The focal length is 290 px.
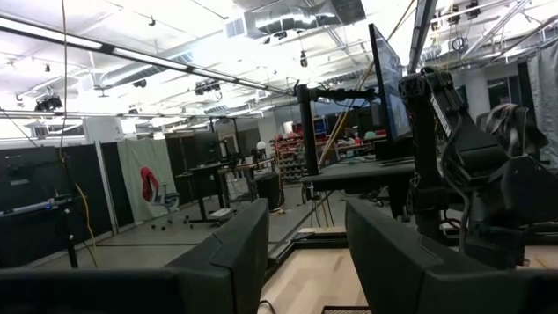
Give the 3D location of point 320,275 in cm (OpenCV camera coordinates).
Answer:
(9.7, 27.4, 65.2)

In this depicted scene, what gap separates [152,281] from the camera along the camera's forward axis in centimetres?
3.5

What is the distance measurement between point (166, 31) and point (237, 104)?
1952 mm

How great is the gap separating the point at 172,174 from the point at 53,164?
160.7 centimetres

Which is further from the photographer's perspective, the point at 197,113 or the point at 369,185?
the point at 197,113

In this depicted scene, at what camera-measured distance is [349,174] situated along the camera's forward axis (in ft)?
3.736

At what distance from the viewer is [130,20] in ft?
11.180

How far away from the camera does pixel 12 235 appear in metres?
3.090

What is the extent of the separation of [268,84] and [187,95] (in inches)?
60.34

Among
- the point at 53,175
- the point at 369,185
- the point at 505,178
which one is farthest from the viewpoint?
the point at 53,175

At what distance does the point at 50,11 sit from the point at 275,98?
11.086ft

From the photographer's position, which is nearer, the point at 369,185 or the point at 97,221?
the point at 369,185

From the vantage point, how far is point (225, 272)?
5.7 cm

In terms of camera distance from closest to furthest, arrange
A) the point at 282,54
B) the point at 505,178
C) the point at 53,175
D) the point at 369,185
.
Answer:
the point at 505,178 < the point at 369,185 < the point at 53,175 < the point at 282,54

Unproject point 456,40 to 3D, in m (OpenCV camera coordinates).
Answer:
(2.801, -1.834, 4.449)

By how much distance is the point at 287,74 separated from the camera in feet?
17.142

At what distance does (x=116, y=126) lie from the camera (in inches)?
188.37

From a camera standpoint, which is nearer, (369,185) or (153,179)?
(369,185)

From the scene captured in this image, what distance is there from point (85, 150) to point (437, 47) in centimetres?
564.7

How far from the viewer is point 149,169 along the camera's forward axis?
4.638 metres

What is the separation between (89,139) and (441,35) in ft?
18.927

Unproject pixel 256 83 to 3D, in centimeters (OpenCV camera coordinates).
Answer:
(-41.1, -133.9, 524.9)

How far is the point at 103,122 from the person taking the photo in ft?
15.238
